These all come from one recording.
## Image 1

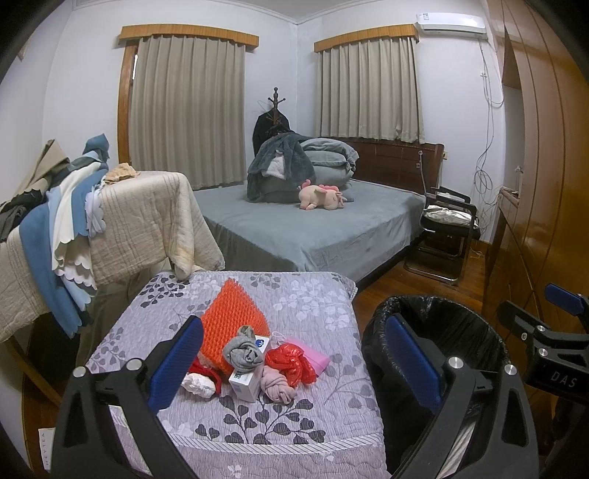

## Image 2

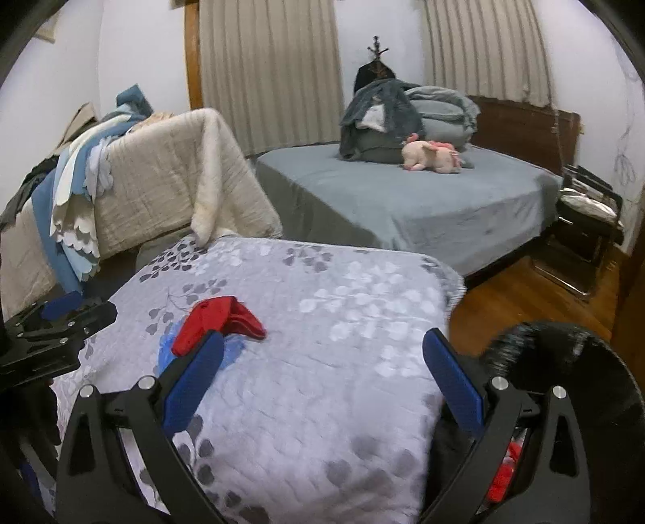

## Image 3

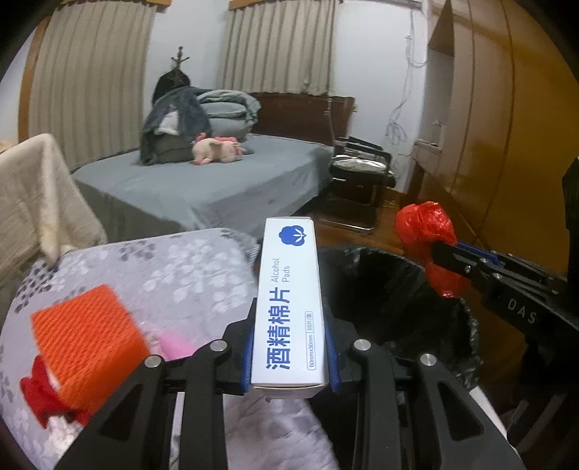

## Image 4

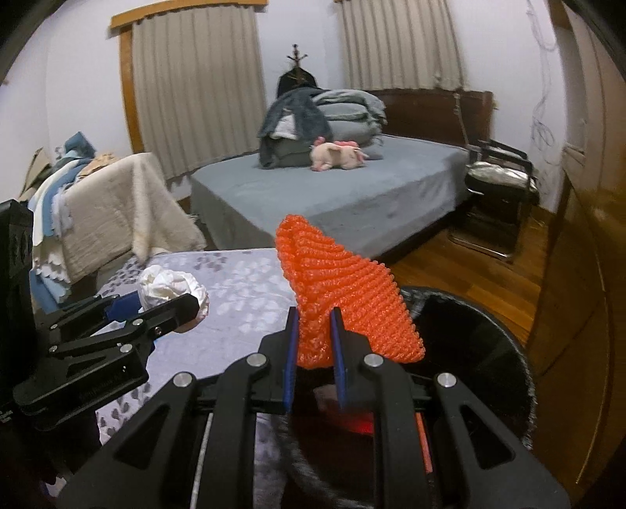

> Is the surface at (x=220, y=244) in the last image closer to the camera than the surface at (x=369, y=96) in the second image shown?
no
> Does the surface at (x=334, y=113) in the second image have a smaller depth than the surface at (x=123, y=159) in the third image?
no
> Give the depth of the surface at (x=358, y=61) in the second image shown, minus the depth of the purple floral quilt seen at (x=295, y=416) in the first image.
185.2 centimeters
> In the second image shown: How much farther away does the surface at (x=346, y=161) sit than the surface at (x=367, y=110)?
approx. 20.7 centimeters
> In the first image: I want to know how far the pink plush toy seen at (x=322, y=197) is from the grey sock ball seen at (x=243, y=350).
approx. 125.6 centimeters
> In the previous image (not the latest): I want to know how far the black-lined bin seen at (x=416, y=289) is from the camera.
approx. 39.7 centimeters
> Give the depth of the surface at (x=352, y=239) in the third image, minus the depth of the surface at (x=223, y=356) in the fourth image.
120.2 centimeters
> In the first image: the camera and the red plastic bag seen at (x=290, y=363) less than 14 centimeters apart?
no
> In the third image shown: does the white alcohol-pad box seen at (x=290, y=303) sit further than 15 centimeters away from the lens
no
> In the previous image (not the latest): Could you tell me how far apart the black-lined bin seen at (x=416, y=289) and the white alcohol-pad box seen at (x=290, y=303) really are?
approx. 40.0 centimeters
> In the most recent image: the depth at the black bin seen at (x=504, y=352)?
approx. 23.6 centimeters
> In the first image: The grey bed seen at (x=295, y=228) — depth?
approx. 108.5 centimeters
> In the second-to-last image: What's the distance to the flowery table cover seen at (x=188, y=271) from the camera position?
approx. 35.0 centimeters
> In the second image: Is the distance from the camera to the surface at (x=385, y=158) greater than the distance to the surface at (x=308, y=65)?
no
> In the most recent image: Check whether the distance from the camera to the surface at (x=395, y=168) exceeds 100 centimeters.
yes
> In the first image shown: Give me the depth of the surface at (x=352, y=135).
approx. 254.6 centimeters
